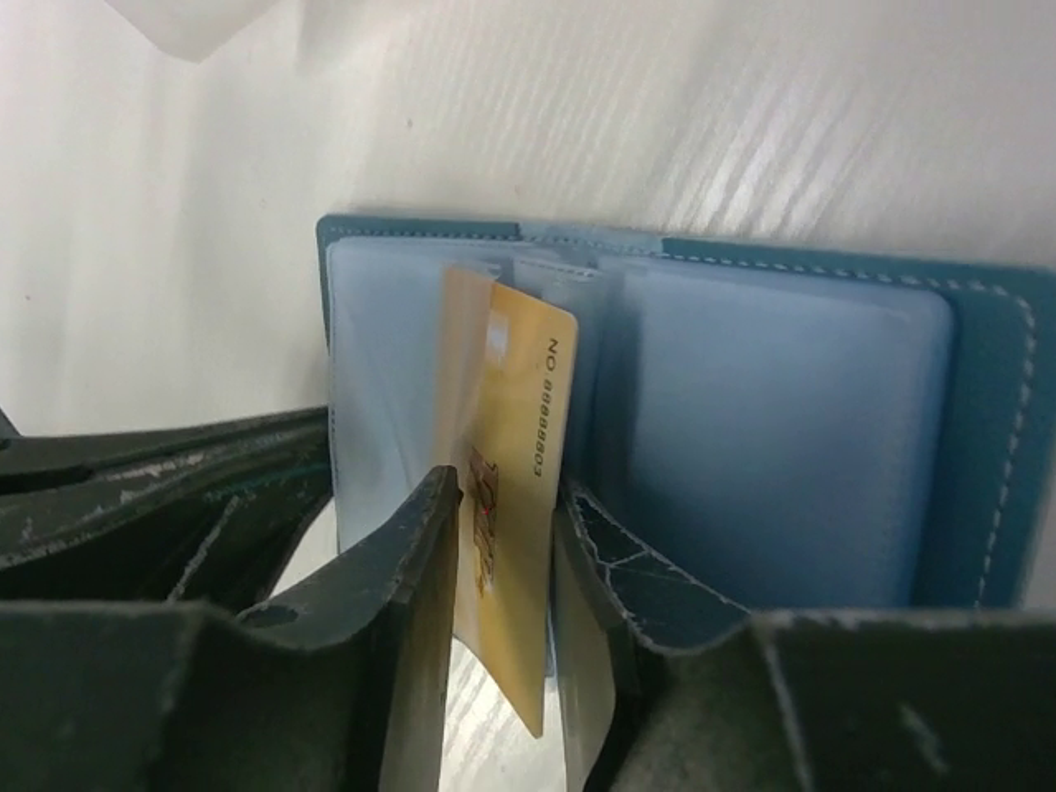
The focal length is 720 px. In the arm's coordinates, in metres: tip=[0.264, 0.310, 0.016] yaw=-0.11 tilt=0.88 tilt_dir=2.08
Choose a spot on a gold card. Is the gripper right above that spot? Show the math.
Gold card: pixel (509, 334)
Where the gripper would land: (500, 478)
Offset right in the picture ≈ 0.007 m
Offset up in the picture ≈ 0.031 m
Picture right, in the arm's axes = (cos(yaw), sin(yaw)) = (cos(-0.11), sin(-0.11)) = (0.994, -0.110)
Picture up, in the arm's axes = (-sin(yaw), cos(yaw)) = (0.110, 0.994)
Move = offset right × picture right + offset up × picture up = 0.007 × (0.994, -0.110) + 0.031 × (0.110, 0.994) = (0.010, 0.030) m
Goal = tip + move = (0.264, 0.310) + (0.010, 0.030) = (0.274, 0.340) m
Length of the move = √(0.010² + 0.030²) = 0.032 m
Lined up (within 0.02 m)? 0.032 ≥ 0.02, so no
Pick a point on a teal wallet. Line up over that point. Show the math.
Teal wallet: pixel (819, 395)
Where the gripper would land: (500, 478)
Offset right in the picture ≈ 0.061 m
Offset up in the picture ≈ 0.024 m
Picture right, in the arm's axes = (cos(yaw), sin(yaw)) = (cos(-0.11), sin(-0.11)) = (0.994, -0.110)
Picture up, in the arm's axes = (-sin(yaw), cos(yaw)) = (0.110, 0.994)
Move = offset right × picture right + offset up × picture up = 0.061 × (0.994, -0.110) + 0.024 × (0.110, 0.994) = (0.063, 0.017) m
Goal = tip + move = (0.264, 0.310) + (0.063, 0.017) = (0.327, 0.327) m
Length of the move = √(0.063² + 0.017²) = 0.065 m
Already lined up (within 0.02 m)? 0.065 ≥ 0.02, so no
